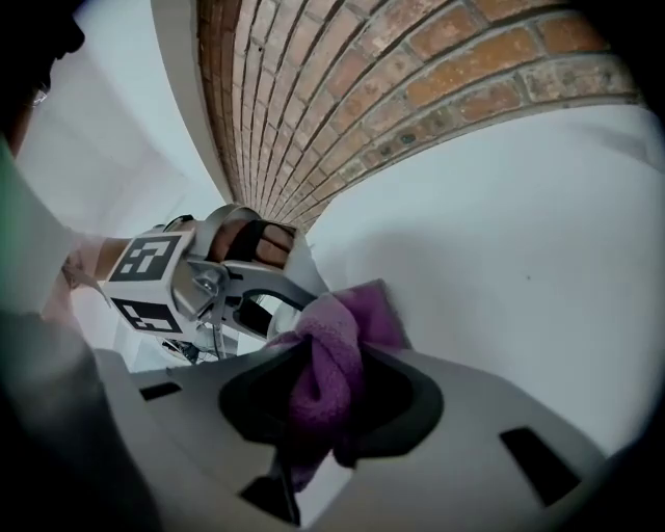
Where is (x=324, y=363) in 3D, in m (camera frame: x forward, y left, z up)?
(0.081, 0.005, -0.058)

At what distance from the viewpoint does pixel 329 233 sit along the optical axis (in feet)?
1.18

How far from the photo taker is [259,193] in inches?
41.90

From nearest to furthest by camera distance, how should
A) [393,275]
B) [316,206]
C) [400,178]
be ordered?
1. [393,275]
2. [400,178]
3. [316,206]

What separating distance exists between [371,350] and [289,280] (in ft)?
0.23

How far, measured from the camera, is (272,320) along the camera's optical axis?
17.1cm

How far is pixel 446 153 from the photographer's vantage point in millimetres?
190

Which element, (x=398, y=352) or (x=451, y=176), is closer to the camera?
(x=398, y=352)

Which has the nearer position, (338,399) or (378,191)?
(338,399)

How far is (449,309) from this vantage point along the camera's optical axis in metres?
0.09

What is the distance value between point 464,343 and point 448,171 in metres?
0.21

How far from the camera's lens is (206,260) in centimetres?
9.6

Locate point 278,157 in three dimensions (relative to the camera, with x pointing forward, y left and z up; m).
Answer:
(0.547, 0.222, 0.426)

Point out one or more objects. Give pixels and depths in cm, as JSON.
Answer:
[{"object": "cloth", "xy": [330, 358], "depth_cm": 8.1}]

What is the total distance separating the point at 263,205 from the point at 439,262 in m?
1.43

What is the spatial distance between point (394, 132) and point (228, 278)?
378 millimetres

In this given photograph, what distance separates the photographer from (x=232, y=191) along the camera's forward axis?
1.47 meters

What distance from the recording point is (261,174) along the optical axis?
2.477 ft
